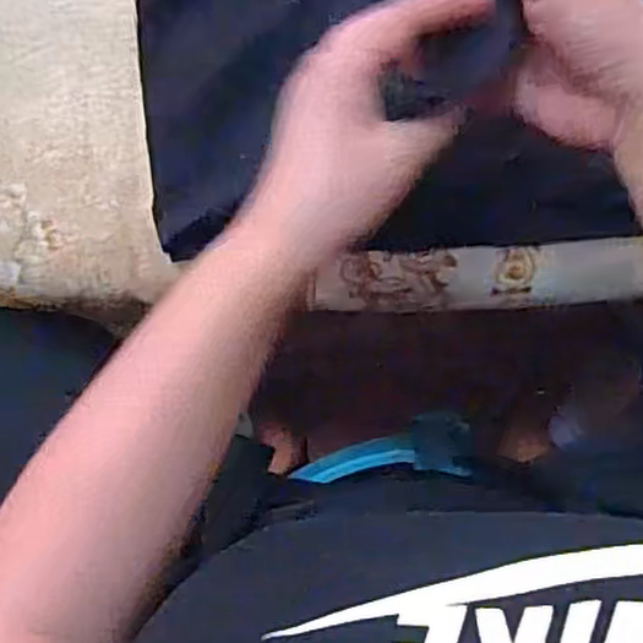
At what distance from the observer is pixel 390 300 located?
0.555m

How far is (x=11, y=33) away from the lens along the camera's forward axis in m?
0.518

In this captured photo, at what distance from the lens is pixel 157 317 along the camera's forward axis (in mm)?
357

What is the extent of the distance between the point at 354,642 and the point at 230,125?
0.317m

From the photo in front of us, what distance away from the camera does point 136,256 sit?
53.5 cm

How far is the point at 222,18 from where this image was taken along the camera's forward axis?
477mm

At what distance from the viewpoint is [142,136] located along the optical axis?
520 mm

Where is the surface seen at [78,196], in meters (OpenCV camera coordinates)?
(-0.155, -0.079, 0.525)

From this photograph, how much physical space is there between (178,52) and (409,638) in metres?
0.361

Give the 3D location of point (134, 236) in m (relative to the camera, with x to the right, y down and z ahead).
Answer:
(-0.121, -0.053, 0.532)

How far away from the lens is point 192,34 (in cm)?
48.4

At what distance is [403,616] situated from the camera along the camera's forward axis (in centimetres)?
26.3

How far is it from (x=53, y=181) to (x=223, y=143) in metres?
0.119

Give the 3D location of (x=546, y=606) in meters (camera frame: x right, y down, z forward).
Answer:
(0.071, 0.091, 0.264)

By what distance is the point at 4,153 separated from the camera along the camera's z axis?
517 millimetres
